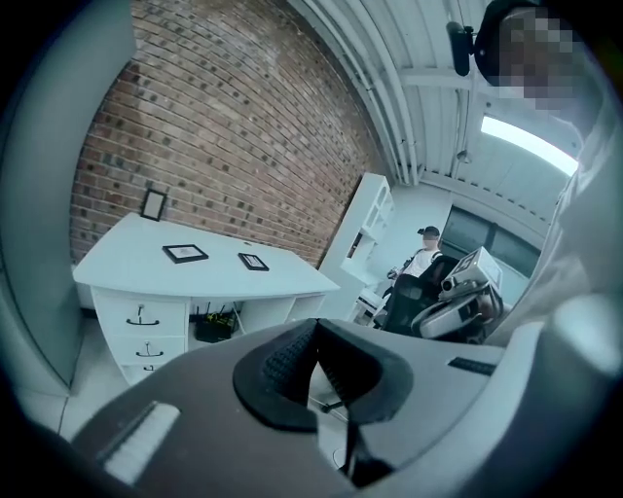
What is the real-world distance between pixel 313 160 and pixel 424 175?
2.461 meters

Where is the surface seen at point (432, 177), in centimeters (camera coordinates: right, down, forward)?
(223.4, -131.1, 216.0)

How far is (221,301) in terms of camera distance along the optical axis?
0.442 m

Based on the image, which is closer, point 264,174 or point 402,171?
point 264,174

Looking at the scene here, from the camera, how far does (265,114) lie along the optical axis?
2.360 ft

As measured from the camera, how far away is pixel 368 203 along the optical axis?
5.122 feet

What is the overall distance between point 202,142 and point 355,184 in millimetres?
1622

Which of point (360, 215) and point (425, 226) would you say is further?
point (425, 226)

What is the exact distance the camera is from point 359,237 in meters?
2.241

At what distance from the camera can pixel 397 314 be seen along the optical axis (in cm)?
66.9

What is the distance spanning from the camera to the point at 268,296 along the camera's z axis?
1.821ft

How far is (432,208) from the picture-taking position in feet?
7.089

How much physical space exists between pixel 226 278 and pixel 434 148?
2967mm

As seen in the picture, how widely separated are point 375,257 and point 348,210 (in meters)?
1.263

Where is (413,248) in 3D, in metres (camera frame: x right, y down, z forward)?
(1.708, 0.025, 2.243)

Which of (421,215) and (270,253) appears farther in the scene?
(421,215)

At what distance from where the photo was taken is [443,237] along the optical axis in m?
2.248
